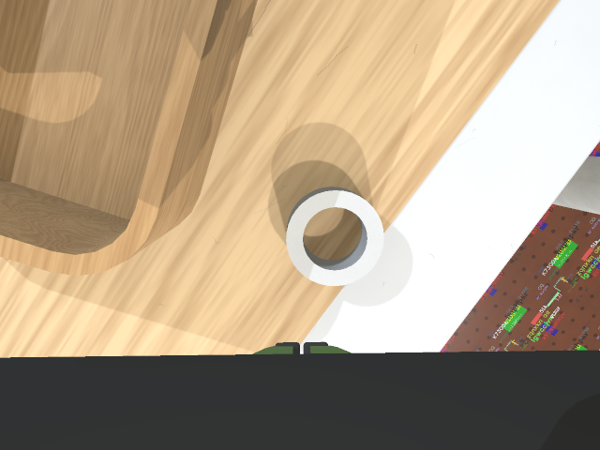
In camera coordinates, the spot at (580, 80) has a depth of 0.21 metres.
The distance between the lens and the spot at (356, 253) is 0.22 metres.
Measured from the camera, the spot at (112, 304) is 0.23 metres away.
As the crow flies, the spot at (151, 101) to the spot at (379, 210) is 0.13 metres.
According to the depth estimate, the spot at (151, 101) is 0.21 metres from the camera.
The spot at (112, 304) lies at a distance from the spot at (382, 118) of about 0.18 metres.
